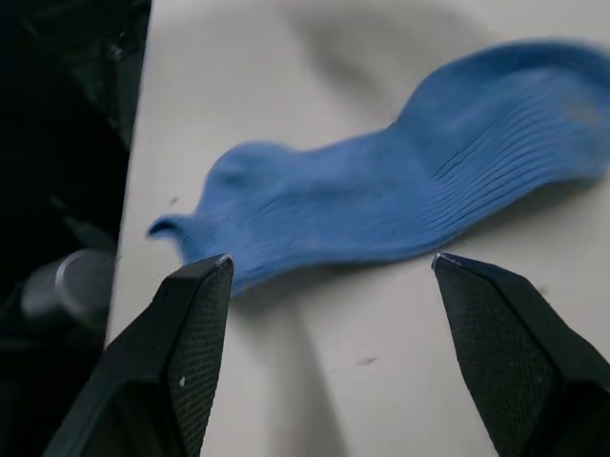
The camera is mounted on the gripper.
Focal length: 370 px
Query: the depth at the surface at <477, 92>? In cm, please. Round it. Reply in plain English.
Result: Looks like 16 cm.
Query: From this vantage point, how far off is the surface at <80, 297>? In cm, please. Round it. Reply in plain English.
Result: The surface at <80, 297> sits about 31 cm away.
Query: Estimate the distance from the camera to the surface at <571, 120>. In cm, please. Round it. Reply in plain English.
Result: Around 14 cm.
